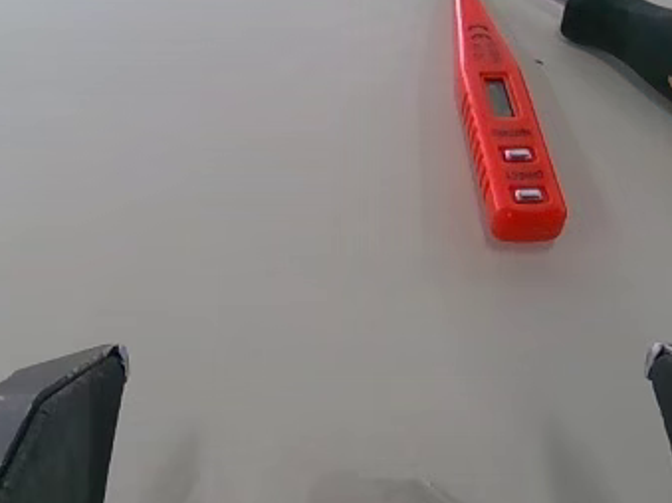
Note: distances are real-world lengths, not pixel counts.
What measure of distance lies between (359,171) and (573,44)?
7.7 centimetres

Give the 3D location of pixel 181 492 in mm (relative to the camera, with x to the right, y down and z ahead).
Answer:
(-29, 46, 145)

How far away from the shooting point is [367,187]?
195 mm

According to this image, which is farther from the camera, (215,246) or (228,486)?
(215,246)

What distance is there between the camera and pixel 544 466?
0.15 m

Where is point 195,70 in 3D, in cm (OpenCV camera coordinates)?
(-3.9, -5.1, 22.6)

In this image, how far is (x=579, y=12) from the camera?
0.22 meters

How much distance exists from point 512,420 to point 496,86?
3.60 inches

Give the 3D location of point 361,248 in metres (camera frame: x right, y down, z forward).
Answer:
(0.006, -0.001, 0.183)

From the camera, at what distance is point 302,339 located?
0.17 m

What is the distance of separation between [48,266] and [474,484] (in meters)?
0.11

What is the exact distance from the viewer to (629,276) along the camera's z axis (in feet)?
0.58

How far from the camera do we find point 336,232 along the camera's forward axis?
0.19 metres

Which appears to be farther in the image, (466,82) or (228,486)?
(466,82)

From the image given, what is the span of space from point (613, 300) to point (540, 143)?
0.04 m

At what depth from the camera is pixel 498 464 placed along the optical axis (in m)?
0.15

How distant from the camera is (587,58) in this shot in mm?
223

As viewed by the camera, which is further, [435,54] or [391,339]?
[435,54]

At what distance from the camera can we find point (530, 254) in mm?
180

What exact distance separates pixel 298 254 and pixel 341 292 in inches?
0.59

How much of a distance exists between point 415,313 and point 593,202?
5.5 cm
